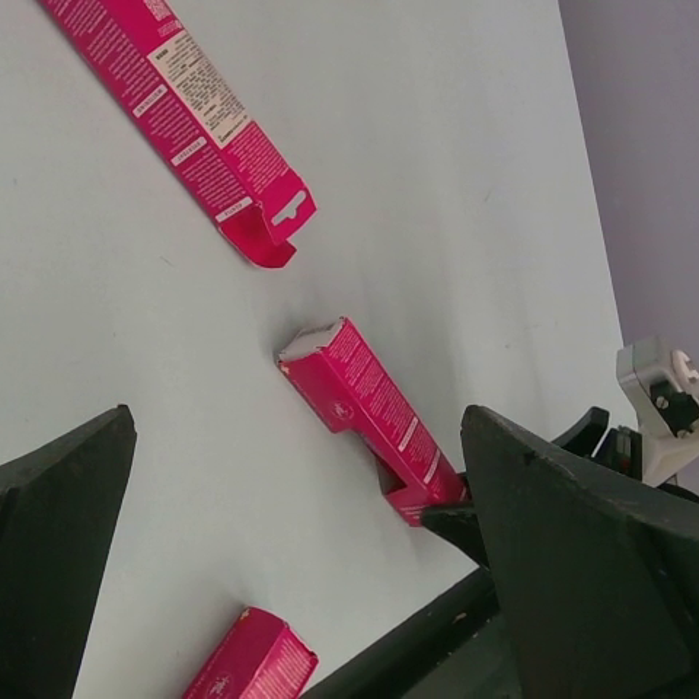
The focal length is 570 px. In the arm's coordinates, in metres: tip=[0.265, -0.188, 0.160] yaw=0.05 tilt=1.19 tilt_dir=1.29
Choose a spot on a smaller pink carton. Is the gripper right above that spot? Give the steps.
Smaller pink carton: pixel (259, 661)
Going straight down, the gripper lands at: (90, 440)
Offset right in the picture ≈ 0.077 m
Offset up in the picture ≈ -0.105 m
Picture right, in the arm's axes = (cos(yaw), sin(yaw)) = (cos(0.05), sin(0.05)) = (0.999, 0.050)
Picture up, in the arm's axes = (-sin(yaw), cos(yaw)) = (-0.050, 0.999)
Move = offset right × picture right + offset up × picture up = 0.077 × (0.999, 0.050) + (-0.105) × (-0.050, 0.999) = (0.082, -0.101) m
Target = tip + move = (0.265, -0.188) + (0.082, -0.101) = (0.347, -0.289) m
Distance to move = √(0.082² + (-0.101)²) = 0.130 m
Lined up (within 0.02 m)? 0.130 ≥ 0.02, so no
